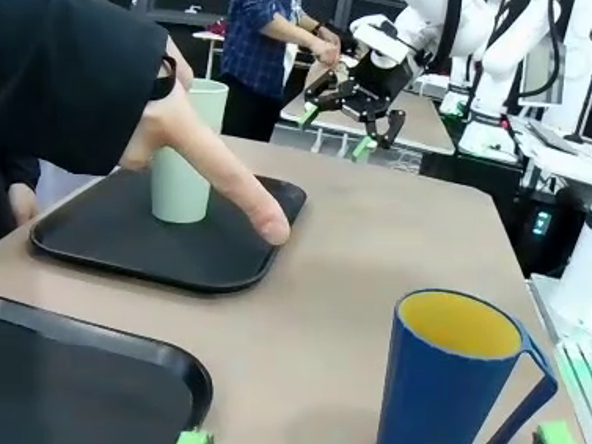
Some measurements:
Who's closer to the camera, pixel [2, 222] or pixel [120, 383]?
Answer:
pixel [120, 383]
Guess how far pixel [328, 416] is from the lens.
Answer:
15.3 inches
What distance is pixel [580, 302] from the camera at?
Answer:
32.6 inches
What's the straight distance from pixel [445, 440] over to pixel [580, 302]?
Answer:
25.2 inches
what is distance between pixel [366, 99] and pixel [2, 222]
Answer:
20.6 inches
